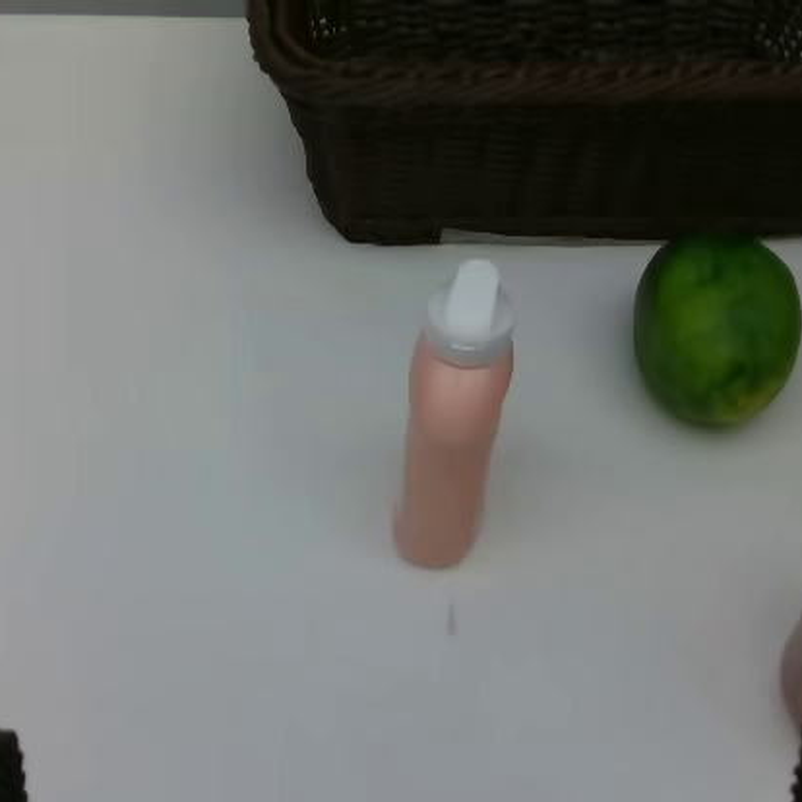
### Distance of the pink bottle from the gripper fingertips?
237 millimeters

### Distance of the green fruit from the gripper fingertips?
355 millimeters

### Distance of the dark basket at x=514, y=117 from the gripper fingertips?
389 millimeters

